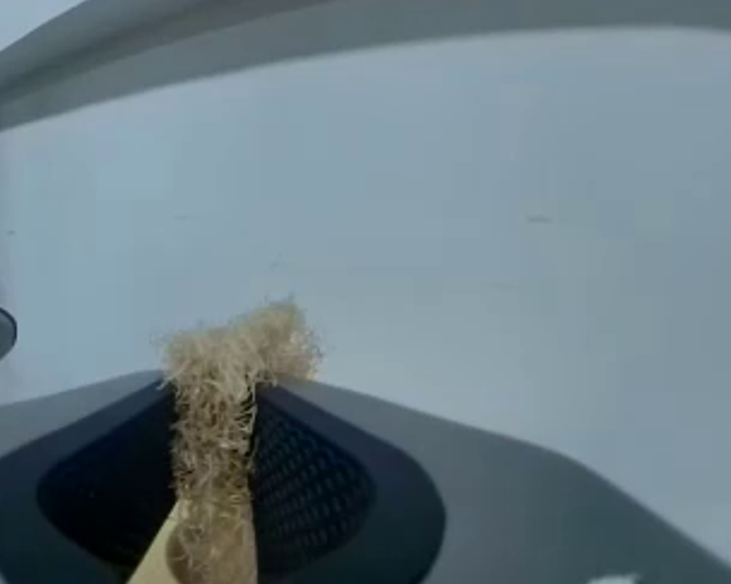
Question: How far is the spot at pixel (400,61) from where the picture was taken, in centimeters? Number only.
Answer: 48.1

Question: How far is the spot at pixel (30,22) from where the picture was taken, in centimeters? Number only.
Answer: 39.0

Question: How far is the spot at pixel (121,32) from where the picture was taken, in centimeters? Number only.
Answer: 50.6

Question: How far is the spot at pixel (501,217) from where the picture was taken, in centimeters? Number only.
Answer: 51.4

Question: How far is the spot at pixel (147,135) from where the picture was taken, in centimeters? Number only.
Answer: 56.5

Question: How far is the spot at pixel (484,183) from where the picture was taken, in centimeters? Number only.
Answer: 50.7

